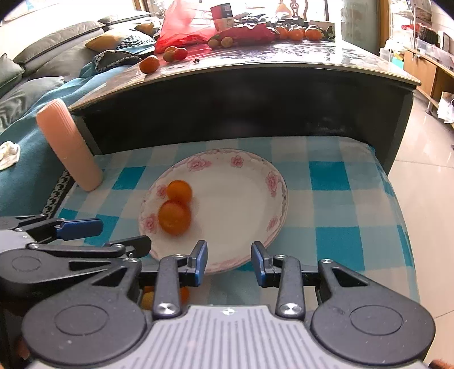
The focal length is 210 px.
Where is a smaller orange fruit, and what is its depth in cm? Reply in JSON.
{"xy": [178, 191], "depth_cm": 26.5}
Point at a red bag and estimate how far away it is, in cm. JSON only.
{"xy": [188, 23], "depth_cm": 52.0}
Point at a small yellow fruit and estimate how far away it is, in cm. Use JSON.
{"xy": [227, 41], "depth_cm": 37.7}
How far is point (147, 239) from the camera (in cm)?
18.0
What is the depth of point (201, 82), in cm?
27.4
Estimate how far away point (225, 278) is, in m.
0.217
